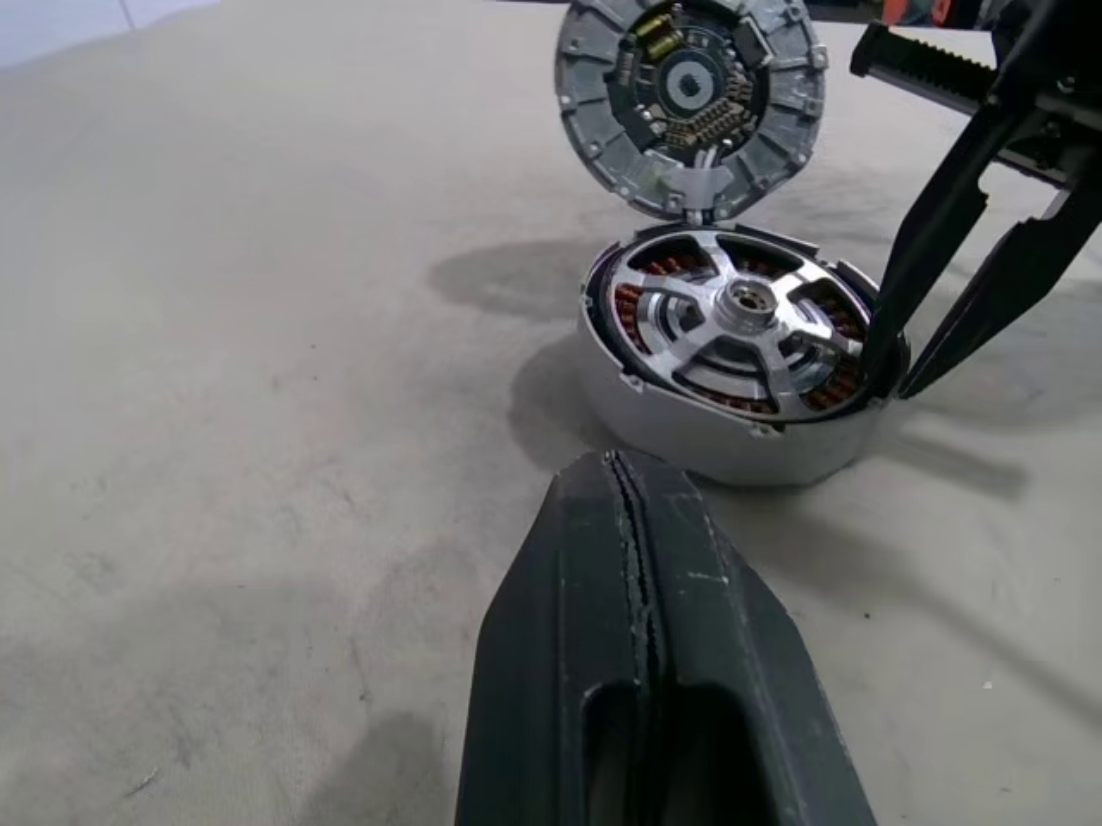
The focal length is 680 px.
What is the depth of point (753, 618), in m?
0.066
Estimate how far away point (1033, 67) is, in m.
0.157
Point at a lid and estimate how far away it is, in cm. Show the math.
Location: (691, 102)
Edges: (562, 111), (822, 111)
Span in the image = 822 - 562 = 260 px
Actual span ≈ 8.1 cm
Depth = focal length * actual span / span in the image = 680 * 8.1 / 260 = 21.2 cm
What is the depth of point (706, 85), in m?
0.209
